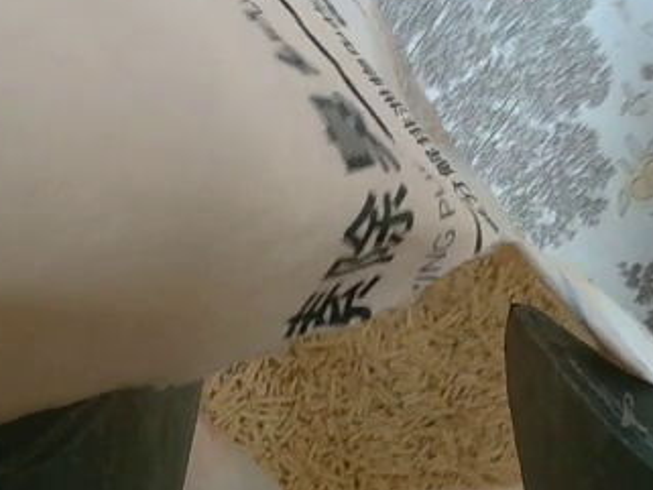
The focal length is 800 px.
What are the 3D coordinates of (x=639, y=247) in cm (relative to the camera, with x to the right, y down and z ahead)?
(10.9, 0.1, 27.4)

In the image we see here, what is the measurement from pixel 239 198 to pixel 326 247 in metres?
0.014

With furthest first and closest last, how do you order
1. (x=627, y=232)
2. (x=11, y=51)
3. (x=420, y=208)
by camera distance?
(x=627, y=232)
(x=420, y=208)
(x=11, y=51)

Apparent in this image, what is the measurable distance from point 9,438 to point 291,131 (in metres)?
0.044

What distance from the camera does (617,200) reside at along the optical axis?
0.276 m

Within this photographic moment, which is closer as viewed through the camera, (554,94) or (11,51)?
(11,51)

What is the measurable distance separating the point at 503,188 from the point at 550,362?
0.171 meters

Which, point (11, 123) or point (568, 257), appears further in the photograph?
point (568, 257)

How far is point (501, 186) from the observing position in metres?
0.281

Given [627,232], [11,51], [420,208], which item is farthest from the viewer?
[627,232]

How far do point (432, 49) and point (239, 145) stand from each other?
0.749ft

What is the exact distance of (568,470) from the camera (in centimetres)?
10.6

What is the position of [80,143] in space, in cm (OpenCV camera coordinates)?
(-1.9, -0.8, 6.1)

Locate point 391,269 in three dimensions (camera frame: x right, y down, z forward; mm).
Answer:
(8, 3, 96)

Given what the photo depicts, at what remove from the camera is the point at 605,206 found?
10.89 inches

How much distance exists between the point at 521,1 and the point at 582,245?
91 mm

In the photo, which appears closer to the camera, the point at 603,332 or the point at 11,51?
the point at 11,51

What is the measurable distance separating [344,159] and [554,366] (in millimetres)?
51

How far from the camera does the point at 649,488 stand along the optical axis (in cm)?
7.6

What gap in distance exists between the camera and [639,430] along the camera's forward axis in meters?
0.087

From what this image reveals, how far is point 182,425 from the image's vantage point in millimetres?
135

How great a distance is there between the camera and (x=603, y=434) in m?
0.091

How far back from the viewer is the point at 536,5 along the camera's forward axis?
284 millimetres
